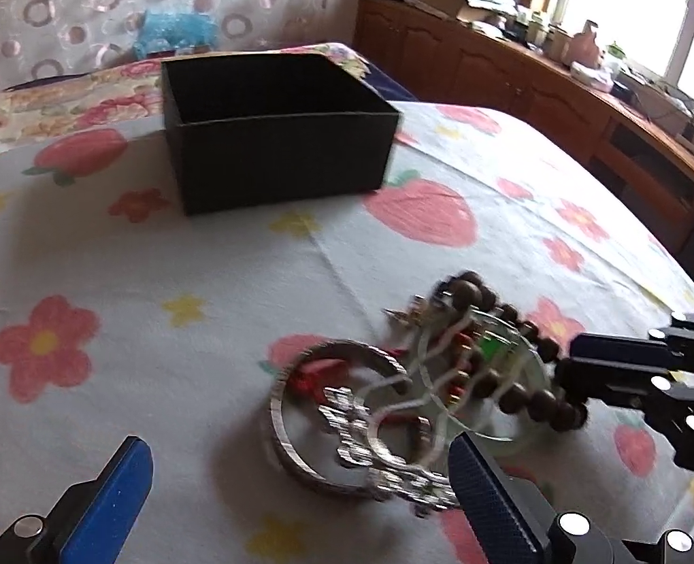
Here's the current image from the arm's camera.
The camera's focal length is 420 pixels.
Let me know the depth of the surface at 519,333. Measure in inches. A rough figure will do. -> Approximately 7 in.
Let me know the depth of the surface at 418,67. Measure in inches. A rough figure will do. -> Approximately 70 in.
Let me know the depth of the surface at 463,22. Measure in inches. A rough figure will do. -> Approximately 59 in.
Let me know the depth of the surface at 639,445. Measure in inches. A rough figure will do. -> Approximately 7 in.
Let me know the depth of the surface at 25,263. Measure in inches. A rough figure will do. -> Approximately 7 in.
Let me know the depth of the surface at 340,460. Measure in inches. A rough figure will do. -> Approximately 5 in.
